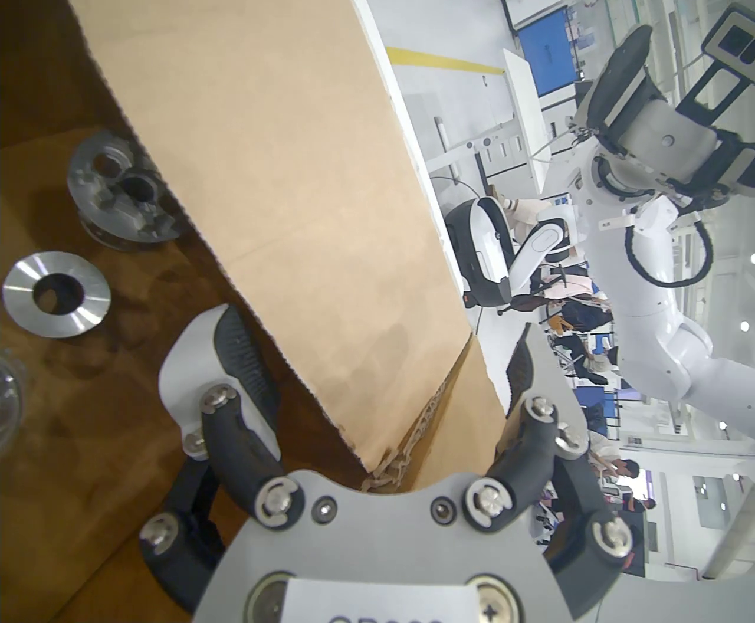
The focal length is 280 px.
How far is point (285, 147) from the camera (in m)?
0.100
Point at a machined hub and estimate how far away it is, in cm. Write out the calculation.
Pixel: (120, 197)
Opposite edges: (94, 134), (141, 245)
Span in pixels = sqrt((141 - 94)**2 + (245 - 134)**2) = 121 px
Actual span ~ 5.7 cm
Distance from the camera = focal length * actual span / span in pixels = 280 * 5.7 / 121 = 13.2 cm
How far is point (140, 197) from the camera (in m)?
0.143
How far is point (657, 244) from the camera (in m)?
0.279
